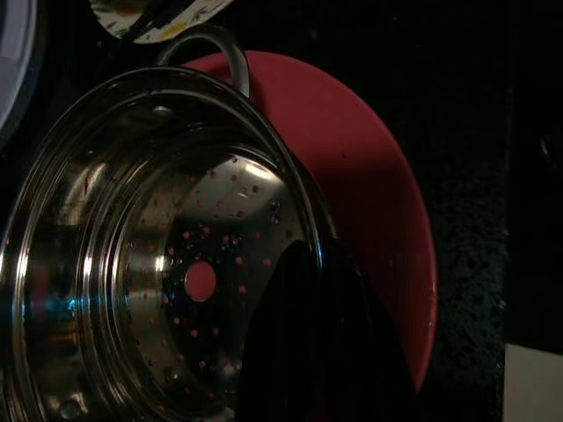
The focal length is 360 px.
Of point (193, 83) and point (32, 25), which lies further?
point (32, 25)

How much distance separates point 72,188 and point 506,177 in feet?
0.66

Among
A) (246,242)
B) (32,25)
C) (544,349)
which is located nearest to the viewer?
(544,349)

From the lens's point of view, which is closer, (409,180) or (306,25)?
(409,180)

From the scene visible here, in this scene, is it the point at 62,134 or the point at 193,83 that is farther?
the point at 62,134

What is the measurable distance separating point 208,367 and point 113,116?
0.13 m

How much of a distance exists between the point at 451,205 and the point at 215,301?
0.12 metres

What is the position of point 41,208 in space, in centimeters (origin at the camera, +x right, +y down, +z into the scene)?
(-12.5, 0.1, 18.3)

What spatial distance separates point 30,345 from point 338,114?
18.5 cm

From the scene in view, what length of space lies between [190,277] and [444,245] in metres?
0.12

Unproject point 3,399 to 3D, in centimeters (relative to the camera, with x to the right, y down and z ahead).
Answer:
(-12.6, 8.7, 16.0)

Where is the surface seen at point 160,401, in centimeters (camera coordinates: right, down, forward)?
(-6.1, 9.5, 17.4)

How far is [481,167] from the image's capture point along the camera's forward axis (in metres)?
0.14

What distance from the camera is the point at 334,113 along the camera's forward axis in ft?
0.49

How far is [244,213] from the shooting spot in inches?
6.74

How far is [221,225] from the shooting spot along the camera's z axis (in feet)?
0.58

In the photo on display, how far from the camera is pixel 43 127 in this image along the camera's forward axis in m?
0.28

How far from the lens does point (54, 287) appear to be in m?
0.19

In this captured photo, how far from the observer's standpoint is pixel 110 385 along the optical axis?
17.9 centimetres

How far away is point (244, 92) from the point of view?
149 mm

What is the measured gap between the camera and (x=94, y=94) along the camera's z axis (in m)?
0.16

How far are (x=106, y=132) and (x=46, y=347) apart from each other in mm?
113

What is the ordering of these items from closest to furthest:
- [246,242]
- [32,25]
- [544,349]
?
[544,349]
[246,242]
[32,25]
